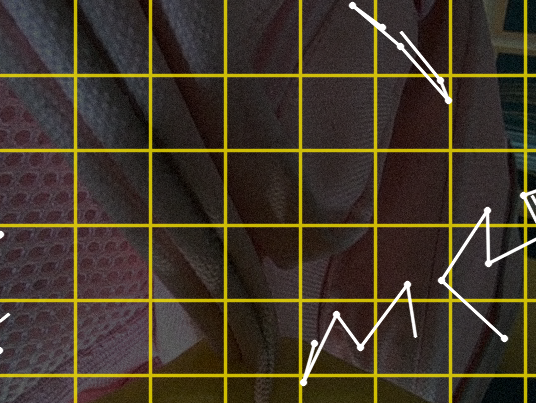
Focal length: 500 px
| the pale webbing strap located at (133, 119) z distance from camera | 66 mm |
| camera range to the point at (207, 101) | 74 mm |
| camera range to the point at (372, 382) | 76 mm |
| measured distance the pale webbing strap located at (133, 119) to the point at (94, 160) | 8 mm |
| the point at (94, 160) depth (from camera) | 68 mm |
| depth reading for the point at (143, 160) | 68 mm |
